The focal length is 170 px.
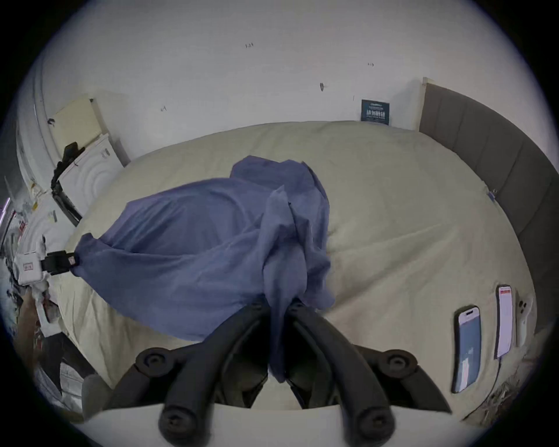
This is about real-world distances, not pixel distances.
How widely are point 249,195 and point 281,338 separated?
0.800 feet

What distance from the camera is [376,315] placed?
0.572ft

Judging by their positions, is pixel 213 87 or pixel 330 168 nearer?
pixel 330 168

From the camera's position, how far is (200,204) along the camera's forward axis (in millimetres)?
303

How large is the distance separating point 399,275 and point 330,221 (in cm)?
14.7

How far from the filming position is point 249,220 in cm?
24.9

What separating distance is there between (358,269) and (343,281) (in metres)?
0.030

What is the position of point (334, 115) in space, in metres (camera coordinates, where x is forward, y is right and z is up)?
(0.758, 0.305, 0.600)

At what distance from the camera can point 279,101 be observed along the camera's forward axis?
0.731 meters

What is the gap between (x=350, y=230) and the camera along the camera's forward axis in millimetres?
264

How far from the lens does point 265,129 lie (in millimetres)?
691

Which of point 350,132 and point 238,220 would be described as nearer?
point 238,220

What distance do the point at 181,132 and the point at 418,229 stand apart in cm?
127.2

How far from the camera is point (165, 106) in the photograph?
716 millimetres

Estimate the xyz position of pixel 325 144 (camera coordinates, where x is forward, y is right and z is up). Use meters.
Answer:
(0.491, 0.149, 0.260)

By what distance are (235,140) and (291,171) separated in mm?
445

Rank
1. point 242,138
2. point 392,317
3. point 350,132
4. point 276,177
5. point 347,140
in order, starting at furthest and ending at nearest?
point 242,138 > point 350,132 > point 347,140 > point 276,177 > point 392,317

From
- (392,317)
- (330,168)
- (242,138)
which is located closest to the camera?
(392,317)

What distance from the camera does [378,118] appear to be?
70.9cm

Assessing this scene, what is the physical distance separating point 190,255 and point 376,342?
0.966ft

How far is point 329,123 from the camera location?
65.8 cm

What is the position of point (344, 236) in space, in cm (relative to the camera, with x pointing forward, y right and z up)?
(25.8, 10.7, -2.1)

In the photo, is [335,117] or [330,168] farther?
[335,117]
